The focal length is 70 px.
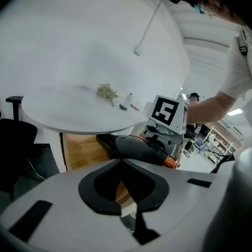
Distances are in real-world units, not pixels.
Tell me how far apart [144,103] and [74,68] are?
1.017 m

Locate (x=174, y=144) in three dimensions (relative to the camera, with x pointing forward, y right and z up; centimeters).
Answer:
(16.0, 11.9, -4.3)

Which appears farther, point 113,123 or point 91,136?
point 91,136

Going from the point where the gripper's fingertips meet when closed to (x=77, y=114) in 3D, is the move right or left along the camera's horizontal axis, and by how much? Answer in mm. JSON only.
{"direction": "left", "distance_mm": 144}

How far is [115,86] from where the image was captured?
713 mm

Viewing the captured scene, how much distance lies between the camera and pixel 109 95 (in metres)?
0.497

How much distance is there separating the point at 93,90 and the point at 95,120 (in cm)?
52.0

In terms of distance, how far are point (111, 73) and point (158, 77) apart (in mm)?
795

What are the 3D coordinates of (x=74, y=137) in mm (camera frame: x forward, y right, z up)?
(322, -257, -62)

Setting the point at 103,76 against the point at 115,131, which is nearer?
the point at 115,131

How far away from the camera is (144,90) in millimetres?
978

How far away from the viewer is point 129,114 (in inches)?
15.63

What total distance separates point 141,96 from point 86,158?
97.9cm

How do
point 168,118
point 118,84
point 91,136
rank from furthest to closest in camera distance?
point 118,84 > point 91,136 > point 168,118

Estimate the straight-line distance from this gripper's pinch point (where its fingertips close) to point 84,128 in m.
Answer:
0.116

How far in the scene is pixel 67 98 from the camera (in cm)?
25.1

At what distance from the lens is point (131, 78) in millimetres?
757

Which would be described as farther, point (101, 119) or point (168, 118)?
point (101, 119)

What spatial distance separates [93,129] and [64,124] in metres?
0.067

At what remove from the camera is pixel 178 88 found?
164.3 centimetres

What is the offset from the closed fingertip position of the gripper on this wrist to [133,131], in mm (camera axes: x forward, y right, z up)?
(776, 90, -16)

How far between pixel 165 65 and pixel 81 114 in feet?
4.708

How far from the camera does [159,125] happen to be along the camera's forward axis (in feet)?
0.584

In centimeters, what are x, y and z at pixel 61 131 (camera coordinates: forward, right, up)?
(12.0, -13.0, -1.1)

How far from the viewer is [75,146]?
0.320m

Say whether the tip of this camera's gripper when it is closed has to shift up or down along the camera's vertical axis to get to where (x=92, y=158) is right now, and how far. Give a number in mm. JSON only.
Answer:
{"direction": "down", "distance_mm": 109}

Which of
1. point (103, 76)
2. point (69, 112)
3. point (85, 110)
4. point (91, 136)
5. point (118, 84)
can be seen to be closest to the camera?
point (69, 112)
